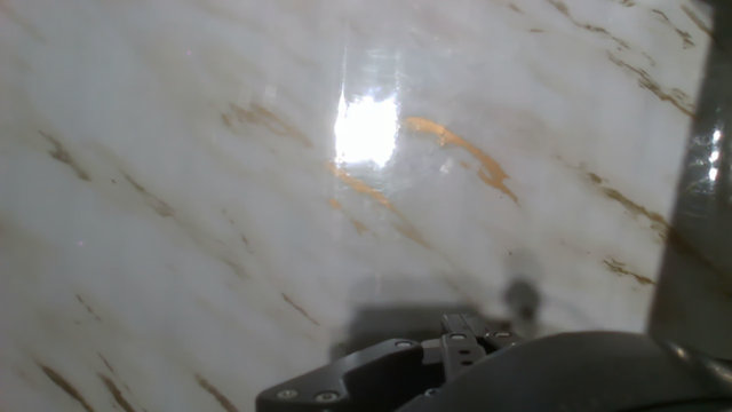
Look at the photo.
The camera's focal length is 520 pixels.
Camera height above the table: 16.2 inches
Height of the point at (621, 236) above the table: 0.0 inches
